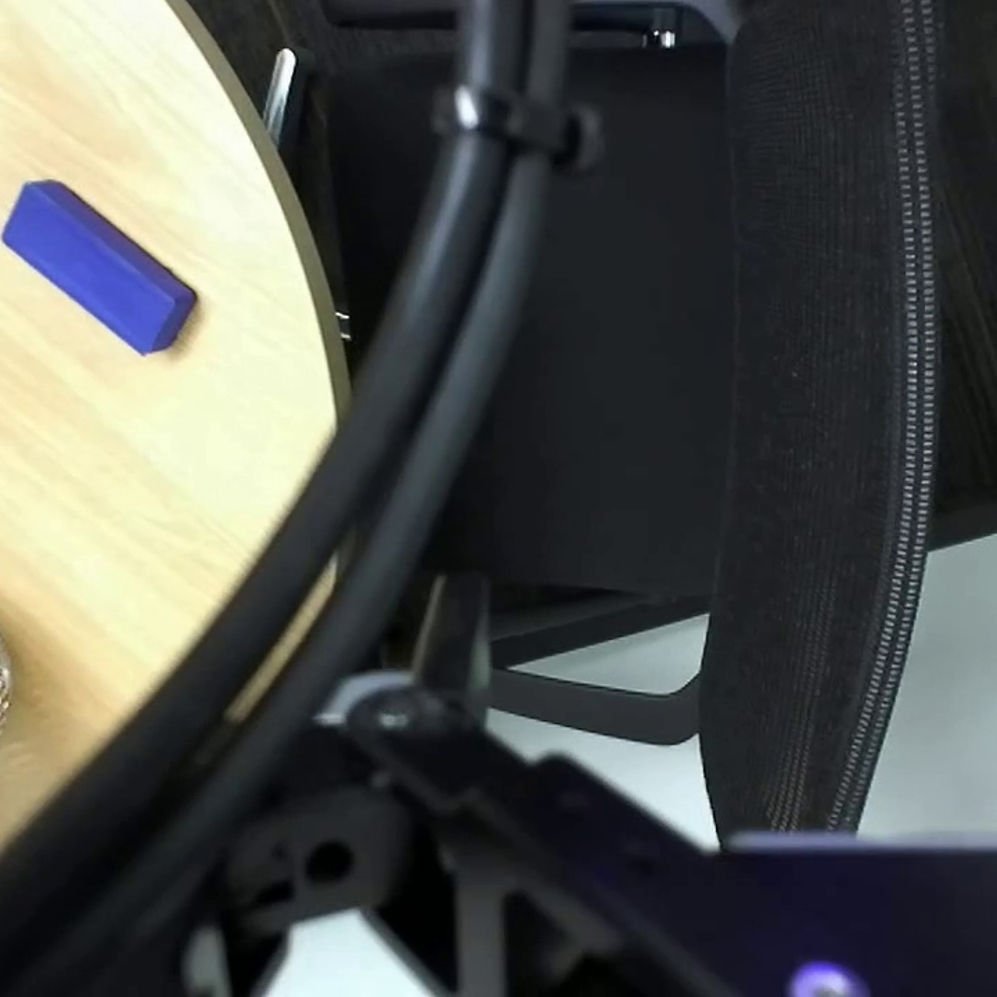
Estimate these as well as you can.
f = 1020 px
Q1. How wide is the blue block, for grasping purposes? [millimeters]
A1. 54

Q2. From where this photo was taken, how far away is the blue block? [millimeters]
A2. 662

